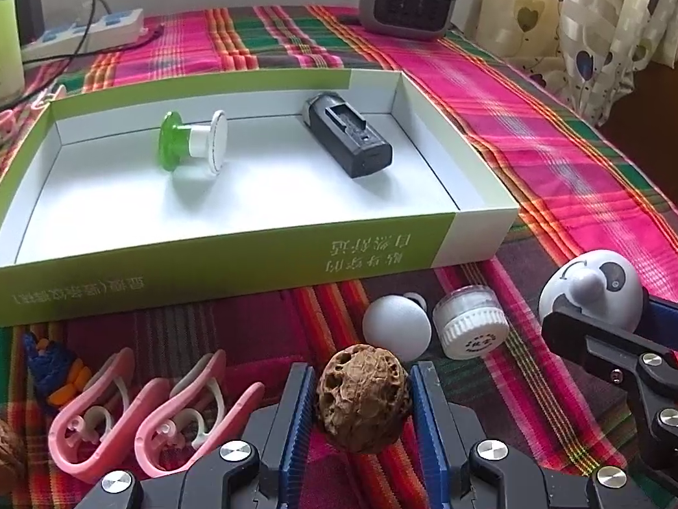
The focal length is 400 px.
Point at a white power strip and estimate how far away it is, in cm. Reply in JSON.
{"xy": [114, 28], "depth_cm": 31.1}
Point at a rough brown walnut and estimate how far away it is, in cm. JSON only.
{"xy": [363, 404], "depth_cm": 10.0}
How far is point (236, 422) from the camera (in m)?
0.11
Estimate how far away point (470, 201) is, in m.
0.20
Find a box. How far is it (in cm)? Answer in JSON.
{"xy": [85, 228], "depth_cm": 16.2}
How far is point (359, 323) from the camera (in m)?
0.16
